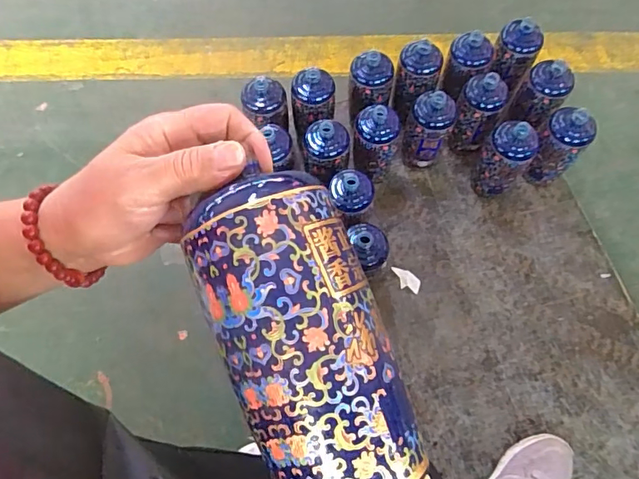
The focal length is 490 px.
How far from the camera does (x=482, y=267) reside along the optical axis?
0.930 meters

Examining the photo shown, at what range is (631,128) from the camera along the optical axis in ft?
3.865

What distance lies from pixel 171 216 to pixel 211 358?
28.38 inches

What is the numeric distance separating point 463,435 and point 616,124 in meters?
0.854

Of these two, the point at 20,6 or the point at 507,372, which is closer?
the point at 507,372

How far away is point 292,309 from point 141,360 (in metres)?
0.828

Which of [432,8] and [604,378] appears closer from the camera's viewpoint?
[604,378]

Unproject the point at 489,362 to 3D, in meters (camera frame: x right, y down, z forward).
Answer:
(0.300, 0.218, 0.861)

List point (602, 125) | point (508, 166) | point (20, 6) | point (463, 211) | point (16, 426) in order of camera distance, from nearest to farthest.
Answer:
point (16, 426) → point (508, 166) → point (463, 211) → point (602, 125) → point (20, 6)

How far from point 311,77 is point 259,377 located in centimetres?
74.7

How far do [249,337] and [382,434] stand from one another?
0.074 meters

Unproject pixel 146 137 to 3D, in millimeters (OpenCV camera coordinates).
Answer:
(-91, -54, 258)

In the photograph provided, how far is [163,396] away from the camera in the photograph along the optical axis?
3.027 feet

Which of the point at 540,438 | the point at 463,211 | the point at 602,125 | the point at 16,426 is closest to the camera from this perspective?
the point at 16,426

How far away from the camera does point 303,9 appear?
1.331 m

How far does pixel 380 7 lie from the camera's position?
1.346 meters

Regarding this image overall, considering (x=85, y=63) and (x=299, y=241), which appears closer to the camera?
(x=299, y=241)

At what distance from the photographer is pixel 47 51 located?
1.233 metres

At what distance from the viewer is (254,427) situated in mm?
230

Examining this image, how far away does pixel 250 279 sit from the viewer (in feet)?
0.724

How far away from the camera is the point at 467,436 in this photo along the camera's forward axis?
816mm

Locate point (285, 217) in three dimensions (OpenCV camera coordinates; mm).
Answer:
(-16, -10, 226)

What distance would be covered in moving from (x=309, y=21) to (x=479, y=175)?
72.6 centimetres
